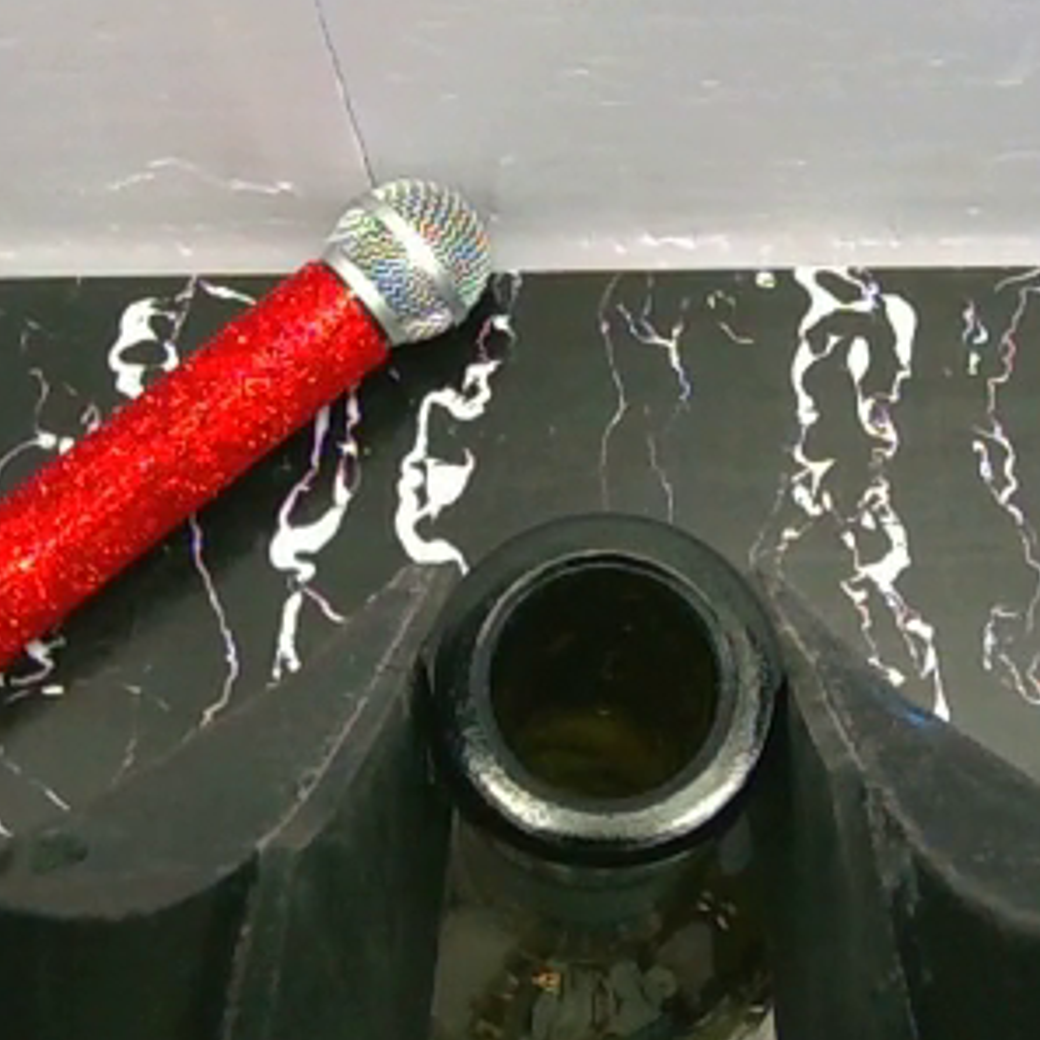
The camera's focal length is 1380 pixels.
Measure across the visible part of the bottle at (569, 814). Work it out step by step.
True size ≈ 1.7 cm
Opposite edges: (456, 814), (744, 814)
Apparent size = 744 - 456 = 288 px
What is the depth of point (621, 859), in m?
0.11
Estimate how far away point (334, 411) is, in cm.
45.2
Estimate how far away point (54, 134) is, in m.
0.43
